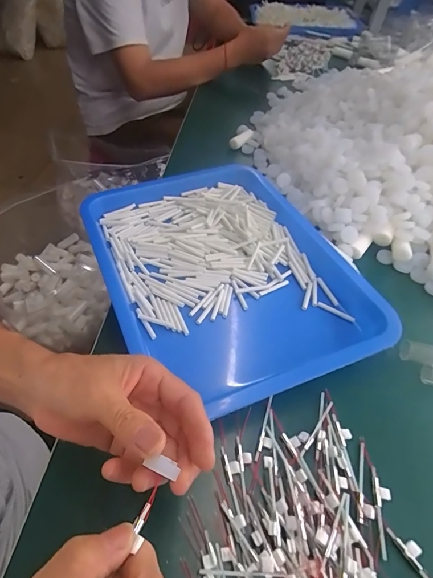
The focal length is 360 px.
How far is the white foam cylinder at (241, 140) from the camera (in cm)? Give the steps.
Endpoints: (230, 148), (250, 129)
Actual size ≈ 4.8 cm
Size in the image = √((250 − 230)² + (148 − 129)²) = 28 px
Depth = focal length × actual size / size in the image = 360 × 4.8 / 28 = 61.7 cm
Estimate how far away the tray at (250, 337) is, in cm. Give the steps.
Endpoints: (126, 349), (345, 260)
Actual size ≈ 27.7 cm
Size in the image = √((345 − 126)² + (349 − 260)²) = 236 px
Depth = focal length × actual size / size in the image = 360 × 27.7 / 236 = 42.3 cm
